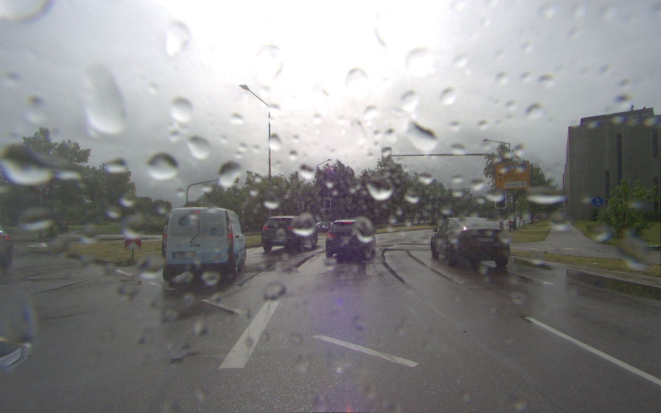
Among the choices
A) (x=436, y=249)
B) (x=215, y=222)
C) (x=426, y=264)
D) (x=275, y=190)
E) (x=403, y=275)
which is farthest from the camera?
(x=275, y=190)

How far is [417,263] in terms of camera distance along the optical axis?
39.3ft

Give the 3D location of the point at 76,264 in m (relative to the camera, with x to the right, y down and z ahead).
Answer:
(-8.22, 1.60, 10.94)

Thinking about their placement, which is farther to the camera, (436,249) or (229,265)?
(436,249)

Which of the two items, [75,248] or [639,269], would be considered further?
[75,248]

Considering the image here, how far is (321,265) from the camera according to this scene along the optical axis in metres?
11.4

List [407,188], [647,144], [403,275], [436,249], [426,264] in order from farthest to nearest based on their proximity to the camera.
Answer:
[647,144] → [407,188] → [436,249] → [426,264] → [403,275]

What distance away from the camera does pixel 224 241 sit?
823 cm

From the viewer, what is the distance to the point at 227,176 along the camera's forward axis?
108ft

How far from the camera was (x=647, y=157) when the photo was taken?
3074 inches

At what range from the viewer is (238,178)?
107ft

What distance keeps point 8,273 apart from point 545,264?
16966 mm

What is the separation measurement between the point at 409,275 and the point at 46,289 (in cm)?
856

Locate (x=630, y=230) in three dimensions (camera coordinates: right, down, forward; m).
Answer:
(17.51, 1.00, 19.77)

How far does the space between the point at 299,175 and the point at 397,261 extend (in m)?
35.4

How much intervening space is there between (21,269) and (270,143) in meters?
17.2

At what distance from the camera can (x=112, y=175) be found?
59368 mm

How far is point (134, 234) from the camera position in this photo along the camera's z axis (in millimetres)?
11822

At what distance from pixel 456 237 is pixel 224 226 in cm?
733

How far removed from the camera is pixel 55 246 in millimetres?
16322

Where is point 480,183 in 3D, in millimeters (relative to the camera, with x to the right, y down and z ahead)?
(8746, -1651, 19839)

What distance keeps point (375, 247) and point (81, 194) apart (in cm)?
3588
